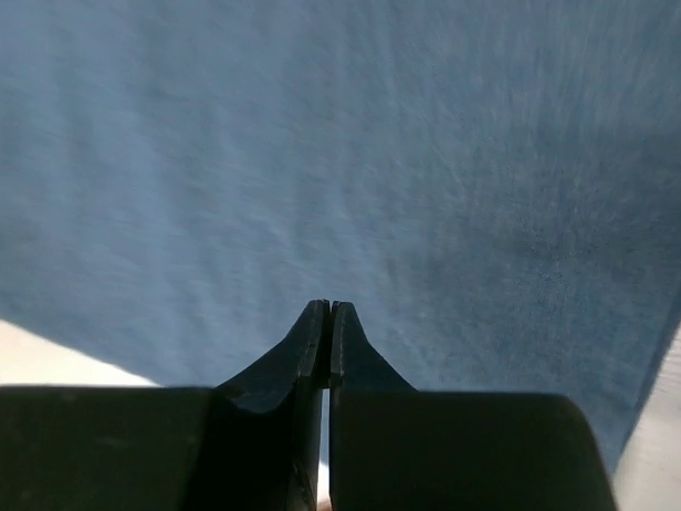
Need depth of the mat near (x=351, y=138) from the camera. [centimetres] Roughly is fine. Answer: 16
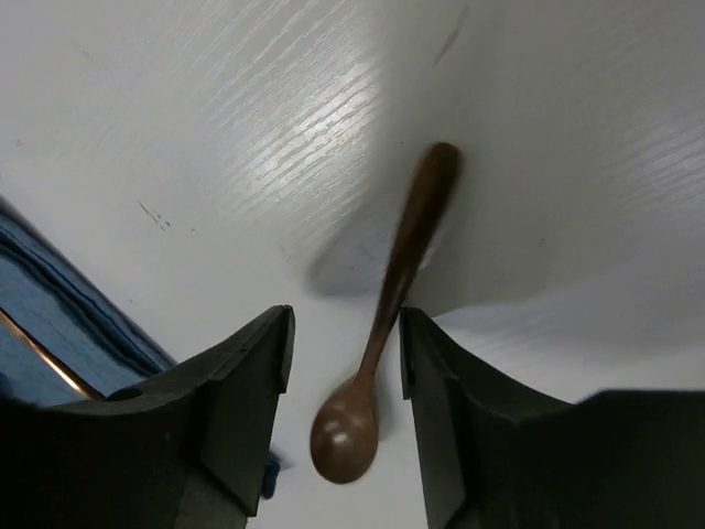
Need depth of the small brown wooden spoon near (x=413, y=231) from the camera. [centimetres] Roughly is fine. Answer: 13
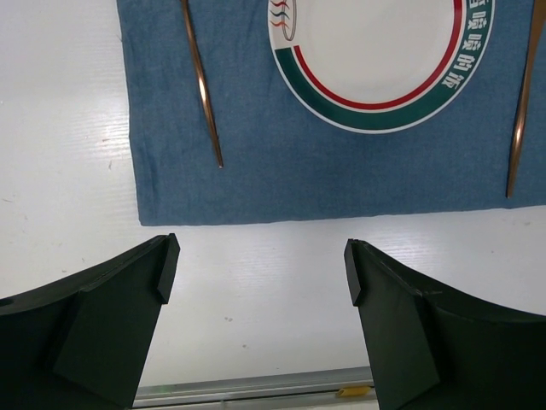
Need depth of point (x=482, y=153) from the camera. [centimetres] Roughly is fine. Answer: 34
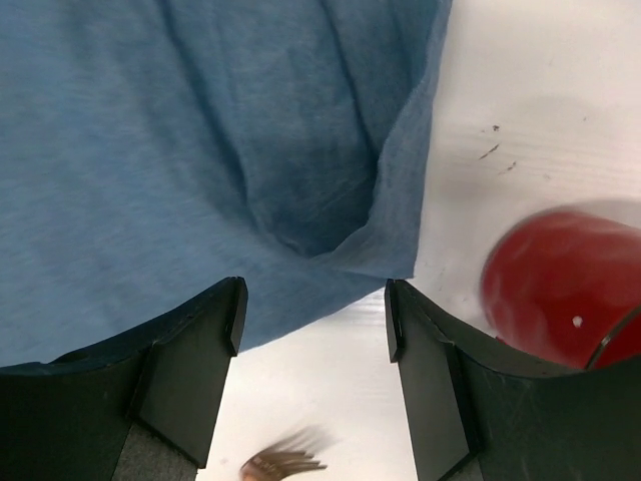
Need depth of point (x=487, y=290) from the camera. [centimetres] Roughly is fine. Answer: 21
